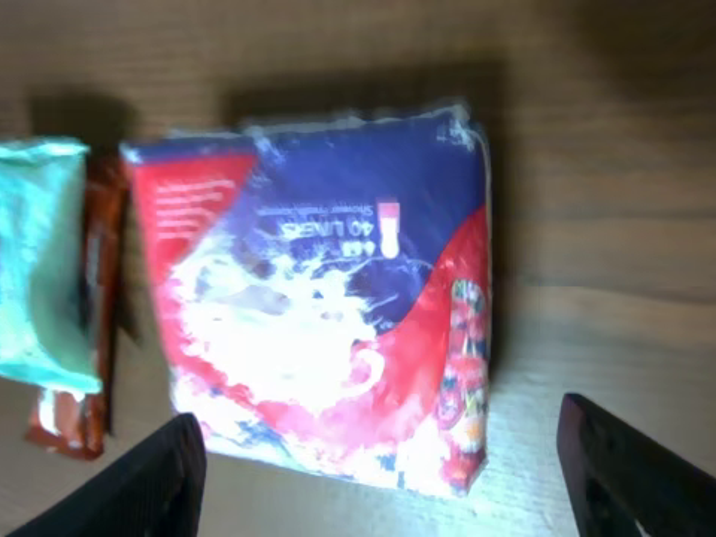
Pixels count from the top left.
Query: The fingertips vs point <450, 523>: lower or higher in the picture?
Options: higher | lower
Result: higher
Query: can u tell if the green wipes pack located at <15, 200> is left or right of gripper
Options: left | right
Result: left
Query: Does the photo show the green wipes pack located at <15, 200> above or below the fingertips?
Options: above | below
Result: above
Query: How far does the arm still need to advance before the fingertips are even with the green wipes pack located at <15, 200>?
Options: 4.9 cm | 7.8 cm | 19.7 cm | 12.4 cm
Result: 12.4 cm
